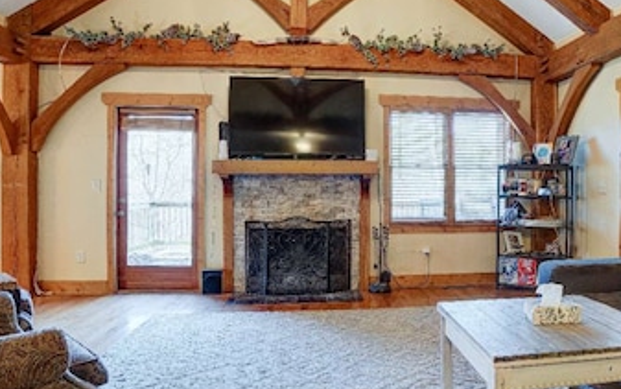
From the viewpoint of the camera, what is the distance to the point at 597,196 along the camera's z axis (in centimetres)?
472

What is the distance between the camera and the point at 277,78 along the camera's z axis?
18.3ft

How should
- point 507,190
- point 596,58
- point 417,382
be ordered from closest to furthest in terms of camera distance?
point 417,382
point 596,58
point 507,190

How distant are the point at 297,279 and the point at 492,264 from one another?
2269 millimetres

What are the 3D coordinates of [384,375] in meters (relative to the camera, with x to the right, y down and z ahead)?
(0.49, 1.13, 3.16)

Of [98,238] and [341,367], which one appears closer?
[341,367]

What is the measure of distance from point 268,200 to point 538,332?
387cm

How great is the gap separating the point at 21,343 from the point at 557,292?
86.2 inches

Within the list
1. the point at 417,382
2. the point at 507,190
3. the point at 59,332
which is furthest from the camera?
the point at 507,190

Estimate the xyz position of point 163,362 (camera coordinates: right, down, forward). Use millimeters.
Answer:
(-935, 1111, 3619)

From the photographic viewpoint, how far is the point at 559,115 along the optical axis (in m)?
5.19

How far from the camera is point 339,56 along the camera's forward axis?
5.50m

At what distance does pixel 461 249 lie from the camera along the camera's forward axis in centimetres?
569

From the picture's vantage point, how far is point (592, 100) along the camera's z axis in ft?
15.7

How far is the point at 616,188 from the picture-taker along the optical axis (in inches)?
174

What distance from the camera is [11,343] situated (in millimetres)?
2004

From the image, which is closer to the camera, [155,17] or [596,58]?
[596,58]

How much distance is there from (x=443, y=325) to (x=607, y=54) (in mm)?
3250

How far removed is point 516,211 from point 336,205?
201 cm

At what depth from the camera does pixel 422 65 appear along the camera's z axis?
5447 mm

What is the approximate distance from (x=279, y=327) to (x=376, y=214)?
193 cm

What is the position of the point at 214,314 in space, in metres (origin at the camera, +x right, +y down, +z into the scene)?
(-0.81, 1.08, 4.82)
